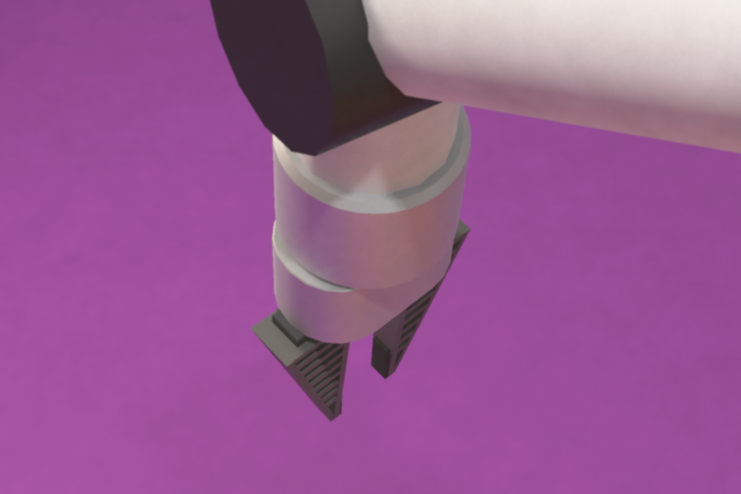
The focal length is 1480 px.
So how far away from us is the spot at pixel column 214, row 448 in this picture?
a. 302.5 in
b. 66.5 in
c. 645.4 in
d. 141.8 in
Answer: b
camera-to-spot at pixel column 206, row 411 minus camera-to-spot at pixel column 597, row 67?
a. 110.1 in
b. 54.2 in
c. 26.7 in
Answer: b
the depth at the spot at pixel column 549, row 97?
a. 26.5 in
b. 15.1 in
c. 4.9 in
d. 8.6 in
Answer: b
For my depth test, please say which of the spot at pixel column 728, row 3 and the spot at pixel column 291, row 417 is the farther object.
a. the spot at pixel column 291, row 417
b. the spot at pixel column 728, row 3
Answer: a
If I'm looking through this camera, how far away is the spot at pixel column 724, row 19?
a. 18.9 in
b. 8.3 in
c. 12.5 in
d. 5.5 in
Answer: c
